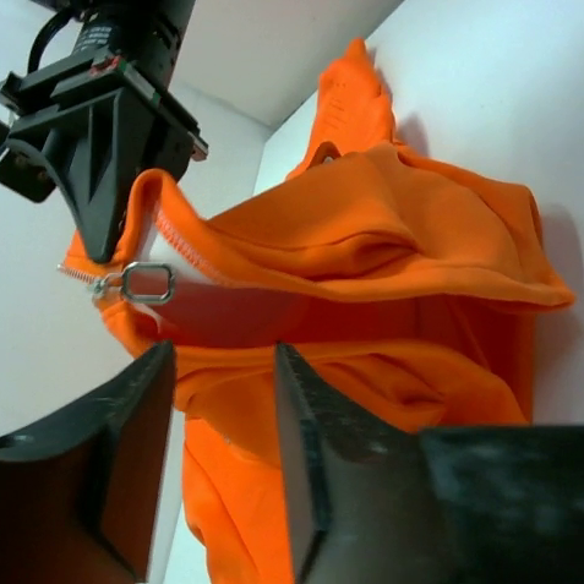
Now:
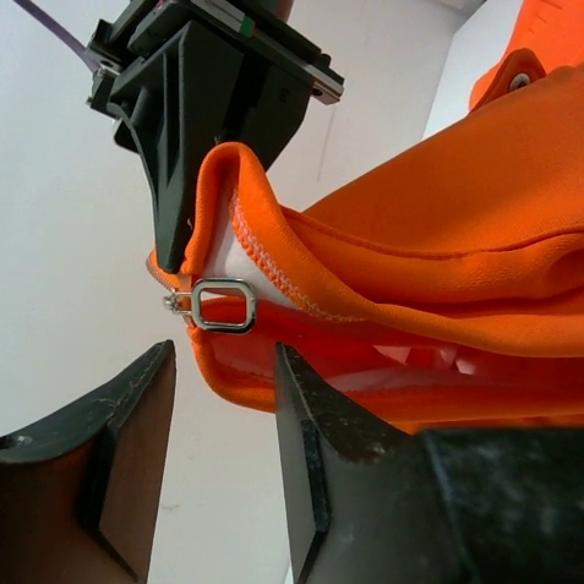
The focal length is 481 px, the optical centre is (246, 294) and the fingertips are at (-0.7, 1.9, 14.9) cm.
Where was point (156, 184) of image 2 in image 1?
[74, 201]
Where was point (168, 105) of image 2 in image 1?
[92, 143]
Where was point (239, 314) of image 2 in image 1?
[161, 288]
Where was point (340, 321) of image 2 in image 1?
[242, 287]
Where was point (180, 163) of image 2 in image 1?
[109, 183]
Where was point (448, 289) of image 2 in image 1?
[299, 267]
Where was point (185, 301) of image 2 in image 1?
[116, 281]
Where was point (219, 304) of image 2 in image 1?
[147, 281]
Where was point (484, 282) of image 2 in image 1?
[319, 262]
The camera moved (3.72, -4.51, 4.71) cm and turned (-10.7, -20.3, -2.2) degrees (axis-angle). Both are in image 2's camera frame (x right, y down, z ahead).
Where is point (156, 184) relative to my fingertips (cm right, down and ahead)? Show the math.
In image 1: (74, 201)
Lens distortion: small
Without the rotation = (74, 201) rotated by (10.7, 20.3, 2.2) degrees = (253, 108)
Shift in x = 253 - 156 = 97 px
Pixels from centre = 253 - 246 = 7 px
Depth = (focal length × move right - pixels from centre × move ahead) / shift = (481 × 3.72 - 7 × 4.71) / 97 = (1789.32 - 32.97) / 97 = 1756.35 / 97 = 18.1 cm
Right of the camera = (x - centre x) × depth / focal length = (156 - 246) × 18.1 / 481 = -3.4 cm
Down from the camera = (y - centre y) × depth / focal length = (184 - 294) × 18.1 / 481 = -4.1 cm
From the fingertips = (right, down, depth) - fingertips = (-3.4, -4.1, 18.1) - (-0.7, 1.9, 14.9) = (-2.7, -6.0, 3.2) cm
If I closed now, would that point be between the fingertips? no
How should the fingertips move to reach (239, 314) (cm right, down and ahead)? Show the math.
In image 1: (161, 288)
Lens distortion: small
Without the rotation = (161, 288) rotated by (10.7, 20.3, 2.2) degrees = (336, 196)
Shift in y = 196 - 314 = -118 px
Pixels from centre = 196 - 294 = -98 px
Depth = (focal length × move down - pixels from centre × move ahead) / shift = (481 × (-4.51) - (-98) × 4.71) / (-118) = (-2169.31 - (-461.58)) / (-118) = -1707.73 / (-118) = 14.5 cm
Right of the camera = (x - centre x) × depth / focal length = (239 - 246) × 14.5 / 481 = -0.2 cm
Down from the camera = (y - centre y) × depth / focal length = (314 - 294) × 14.5 / 481 = 0.6 cm
From the fingertips = (right, down, depth) - fingertips = (-0.2, 0.6, 14.5) - (-0.7, 1.9, 14.9) = (0.5, -1.3, -0.4) cm
If I closed now, would that point be between the fingertips? maybe
